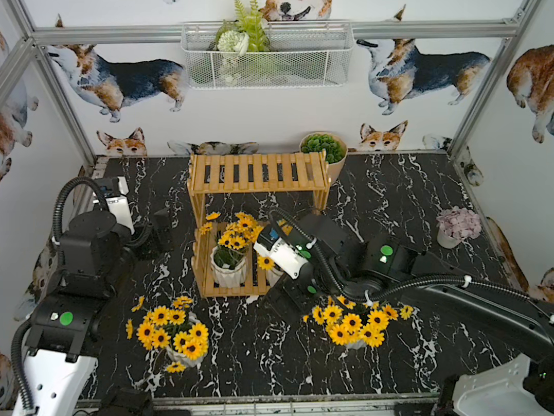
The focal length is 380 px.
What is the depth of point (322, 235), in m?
0.522
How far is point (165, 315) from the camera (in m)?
0.749
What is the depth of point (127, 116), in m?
1.152
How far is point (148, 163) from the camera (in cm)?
123.4
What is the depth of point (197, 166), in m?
0.833
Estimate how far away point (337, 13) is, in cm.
93.8
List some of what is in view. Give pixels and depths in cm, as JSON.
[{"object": "beige pot green plant", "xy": [335, 148], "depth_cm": 111.3}, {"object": "pink flower small pot", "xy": [457, 224], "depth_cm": 95.1}, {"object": "green fern plant", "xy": [247, 32], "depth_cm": 83.5}, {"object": "white wire basket", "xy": [321, 53], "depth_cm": 85.8}]
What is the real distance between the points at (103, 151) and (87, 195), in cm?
16.3
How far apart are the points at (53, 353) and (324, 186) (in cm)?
55.2
